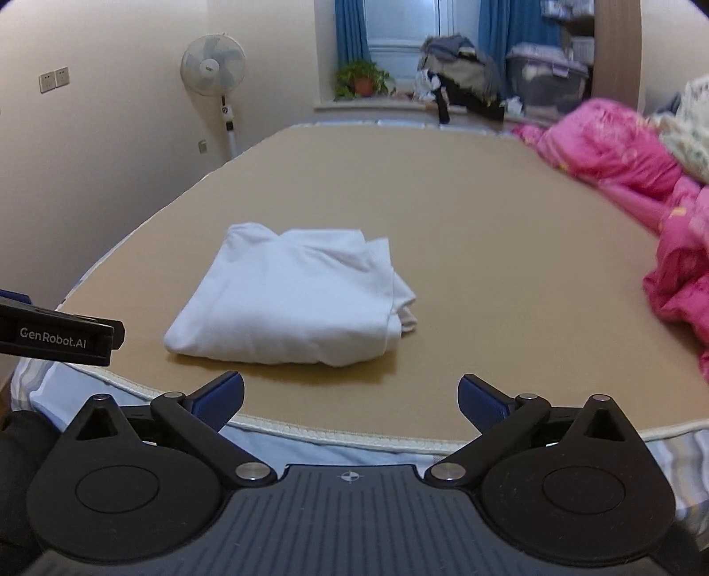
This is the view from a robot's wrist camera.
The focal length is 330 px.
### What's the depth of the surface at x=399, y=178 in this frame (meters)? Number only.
0.844

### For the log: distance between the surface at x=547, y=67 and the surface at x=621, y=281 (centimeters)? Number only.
192.2

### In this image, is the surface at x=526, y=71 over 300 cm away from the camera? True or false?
false

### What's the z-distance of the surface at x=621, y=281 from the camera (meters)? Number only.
0.482

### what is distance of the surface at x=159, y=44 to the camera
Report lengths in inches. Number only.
51.2

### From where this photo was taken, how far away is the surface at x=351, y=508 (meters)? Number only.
0.048

